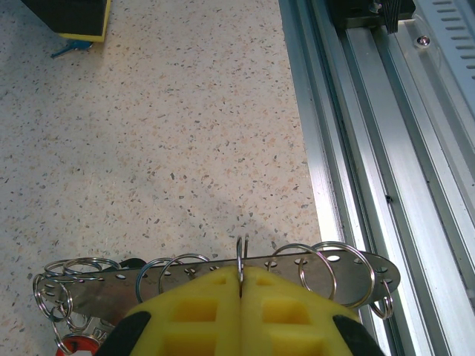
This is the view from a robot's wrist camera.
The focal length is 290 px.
- end effector tip to the small metal key blade near (76, 46) distance: 11.0 inches.
